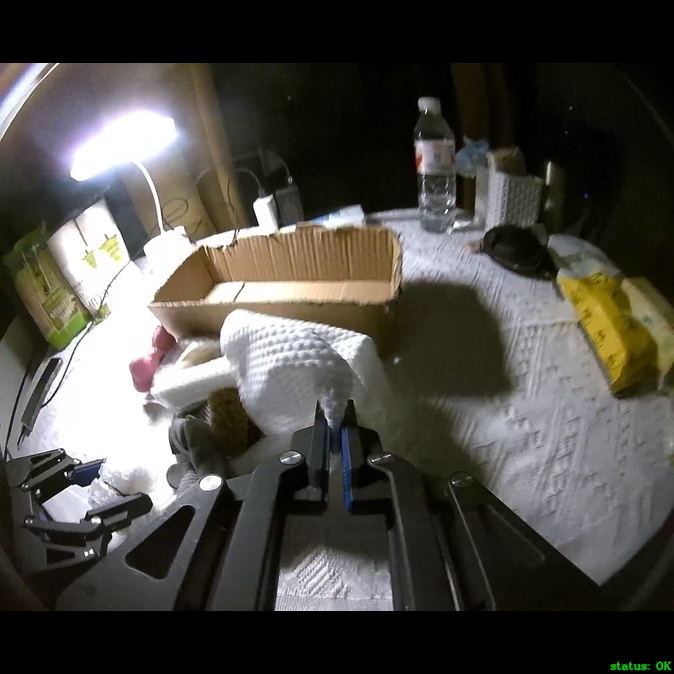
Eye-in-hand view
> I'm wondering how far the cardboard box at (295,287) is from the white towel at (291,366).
Around 21.3cm, point to point.
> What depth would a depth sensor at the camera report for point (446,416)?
Maybe 17.5cm.
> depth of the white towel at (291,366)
The camera is 11.3cm from the white towel at (291,366).
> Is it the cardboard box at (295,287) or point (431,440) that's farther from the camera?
Farther: the cardboard box at (295,287)
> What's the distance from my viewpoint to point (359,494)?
Its depth is about 6.6cm.
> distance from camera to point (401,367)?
Close to 21.2cm.
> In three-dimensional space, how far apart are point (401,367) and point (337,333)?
Around 9.3cm.
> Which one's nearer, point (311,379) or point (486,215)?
Point (311,379) is closest.
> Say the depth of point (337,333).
14.2cm.
